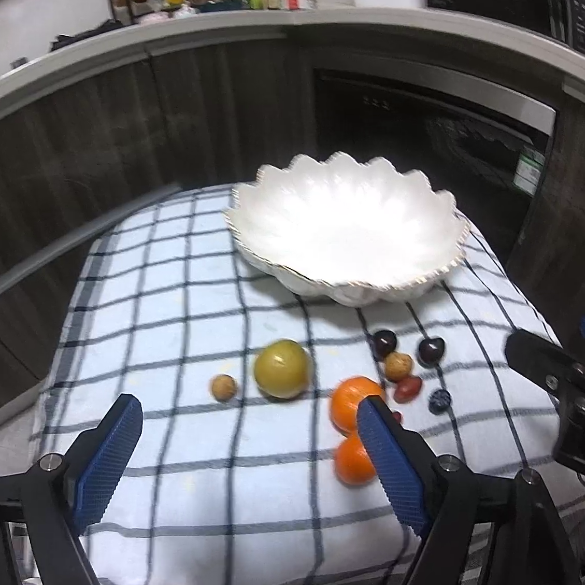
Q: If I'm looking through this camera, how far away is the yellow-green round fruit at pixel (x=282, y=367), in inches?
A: 9.5 inches
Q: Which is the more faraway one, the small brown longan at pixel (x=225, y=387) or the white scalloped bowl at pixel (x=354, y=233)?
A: the white scalloped bowl
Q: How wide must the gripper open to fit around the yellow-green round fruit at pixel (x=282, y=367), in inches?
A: 1.8 inches
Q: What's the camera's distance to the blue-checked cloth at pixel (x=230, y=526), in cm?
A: 19.5 centimetres
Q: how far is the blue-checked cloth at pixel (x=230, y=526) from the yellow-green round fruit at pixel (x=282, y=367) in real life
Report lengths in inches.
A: 5.1 inches
